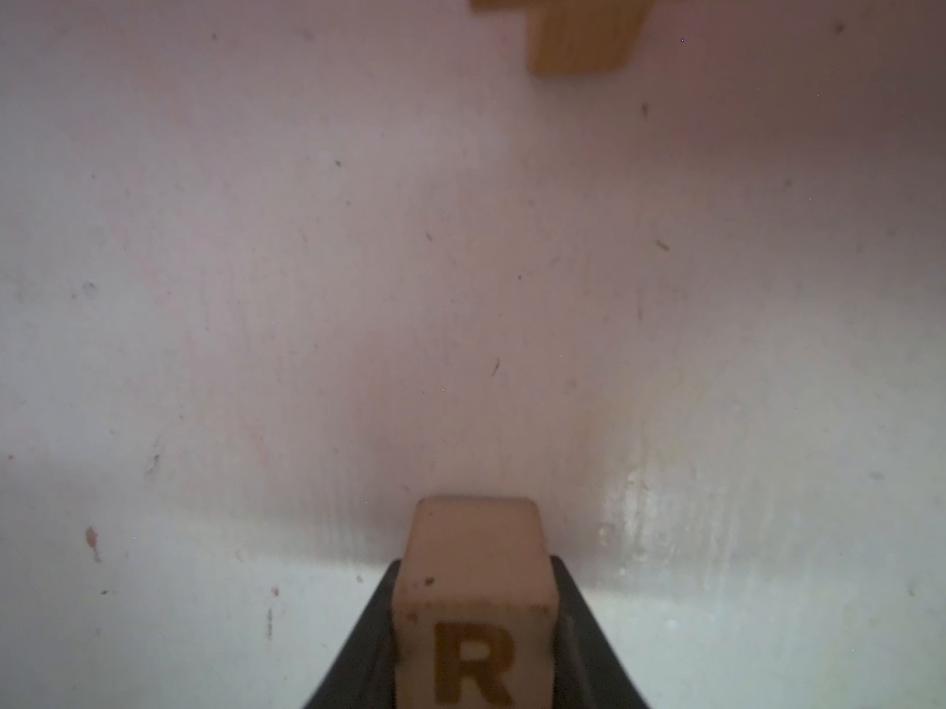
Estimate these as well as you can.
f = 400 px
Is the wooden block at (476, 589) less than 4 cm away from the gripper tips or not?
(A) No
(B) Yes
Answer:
B
